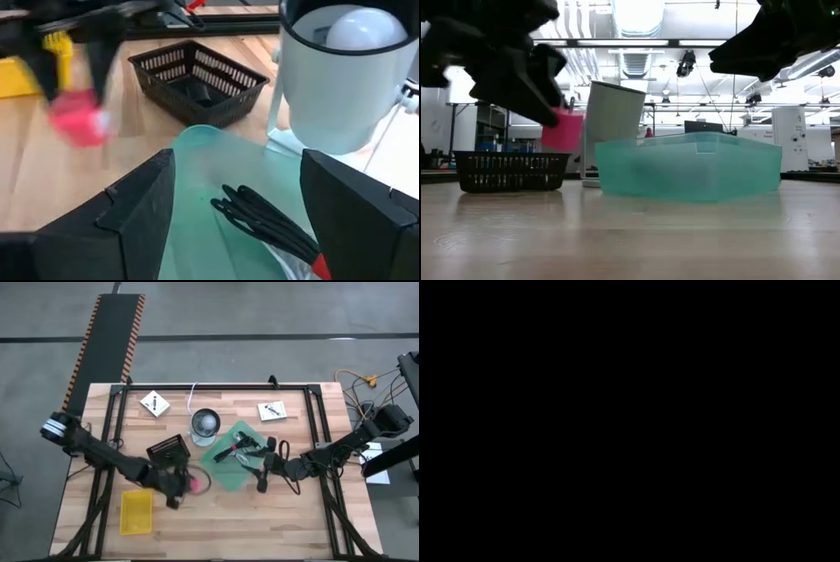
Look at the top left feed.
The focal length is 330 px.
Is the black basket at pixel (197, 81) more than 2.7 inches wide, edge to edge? Yep
